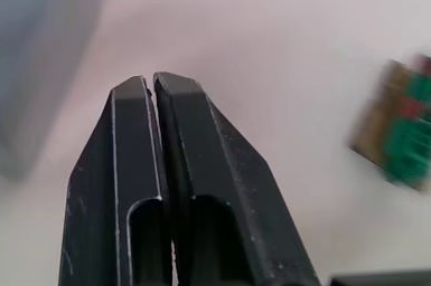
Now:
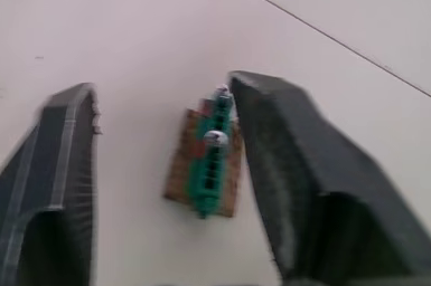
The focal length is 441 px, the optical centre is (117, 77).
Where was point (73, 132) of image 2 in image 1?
on the gripper
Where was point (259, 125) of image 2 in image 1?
on the gripper
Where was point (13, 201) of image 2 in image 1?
on the gripper
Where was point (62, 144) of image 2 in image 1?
on the gripper
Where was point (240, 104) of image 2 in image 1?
on the gripper
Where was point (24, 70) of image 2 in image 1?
out of view
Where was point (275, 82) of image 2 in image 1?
on the gripper
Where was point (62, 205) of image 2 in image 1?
on the gripper
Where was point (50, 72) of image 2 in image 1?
out of view
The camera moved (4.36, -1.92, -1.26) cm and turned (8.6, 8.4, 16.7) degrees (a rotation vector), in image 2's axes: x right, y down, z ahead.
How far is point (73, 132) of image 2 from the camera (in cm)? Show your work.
In image 1: it moves with the camera, so can't triangulate
Depth by eye ≈ 7.5 cm
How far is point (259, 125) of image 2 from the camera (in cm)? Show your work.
In image 1: it moves with the camera, so can't triangulate
Depth by eye ≈ 8.2 cm
